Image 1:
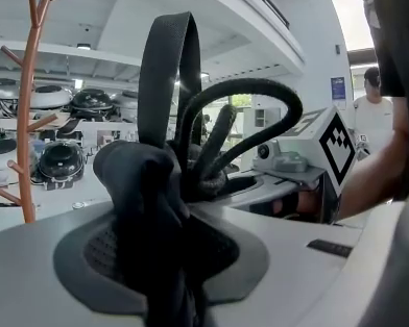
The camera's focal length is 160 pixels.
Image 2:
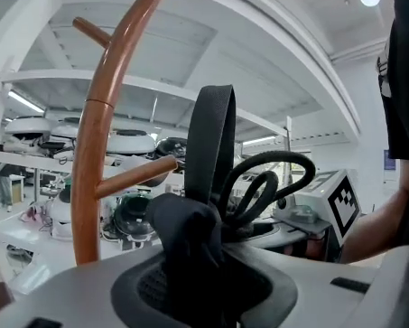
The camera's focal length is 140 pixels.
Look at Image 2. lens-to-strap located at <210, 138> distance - 3.9 inches.
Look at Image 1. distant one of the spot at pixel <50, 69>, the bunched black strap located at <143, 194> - The spot at pixel <50, 69>.
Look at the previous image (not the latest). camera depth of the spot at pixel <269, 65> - 139.7 inches.
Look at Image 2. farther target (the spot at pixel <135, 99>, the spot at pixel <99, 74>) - The spot at pixel <135, 99>.
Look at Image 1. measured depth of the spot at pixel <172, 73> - 3.3 inches.
